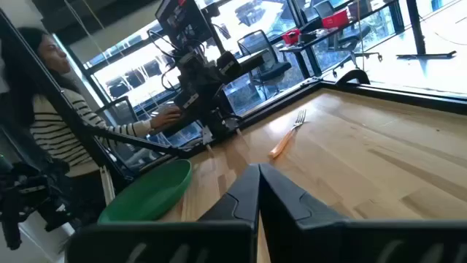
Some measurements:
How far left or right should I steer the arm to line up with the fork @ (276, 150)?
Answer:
Right 7.2 centimetres.
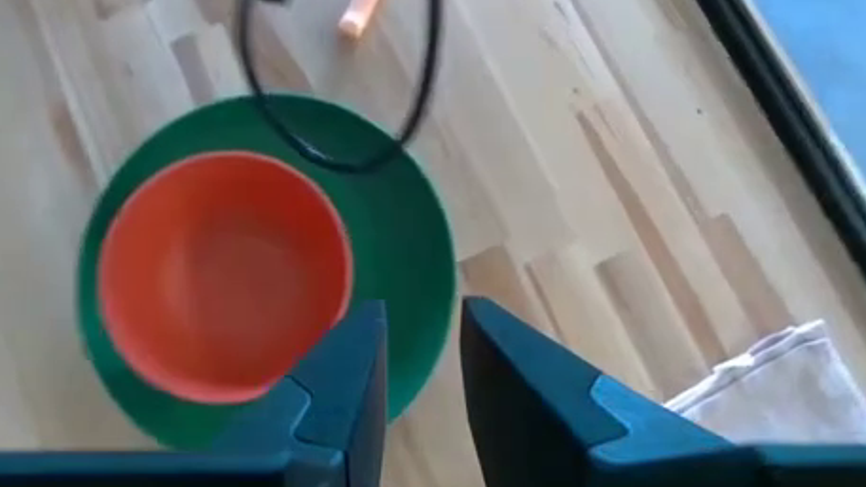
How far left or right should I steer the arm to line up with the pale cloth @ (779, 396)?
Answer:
Right 27.7 centimetres.
